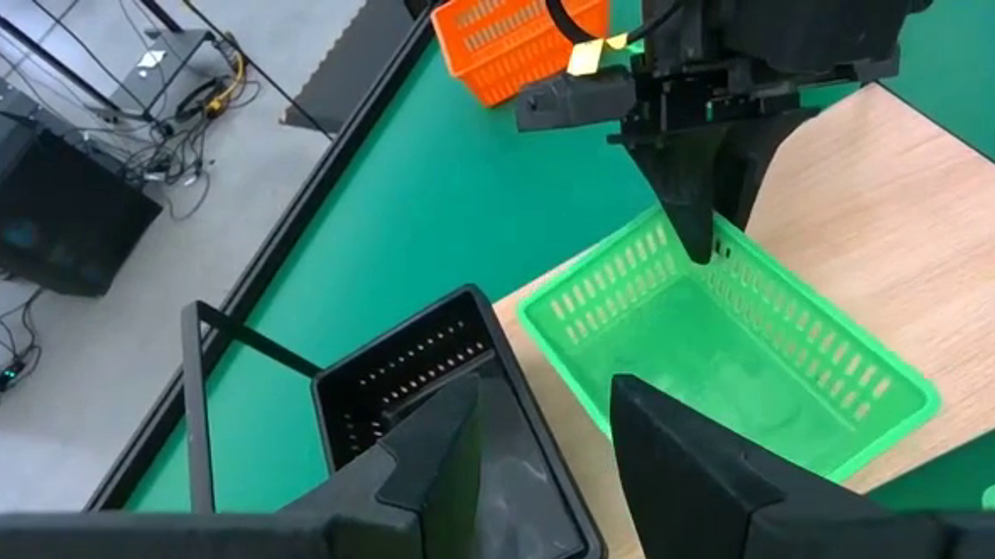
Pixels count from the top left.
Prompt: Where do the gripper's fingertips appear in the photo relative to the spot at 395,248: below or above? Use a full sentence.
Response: The gripper's fingertips appear below the spot at 395,248 in the photo.

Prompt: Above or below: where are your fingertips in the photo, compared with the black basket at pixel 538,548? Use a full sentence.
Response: In the photo, the fingertips are above the black basket at pixel 538,548.

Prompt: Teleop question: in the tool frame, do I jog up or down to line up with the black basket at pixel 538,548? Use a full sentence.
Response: In the tool frame, pointing straight at the black basket at pixel 538,548 requires the gripper to move down.

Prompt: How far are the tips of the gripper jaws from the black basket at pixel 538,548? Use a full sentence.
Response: The gap from the gripper tips to the black basket at pixel 538,548 is around 209 mm.

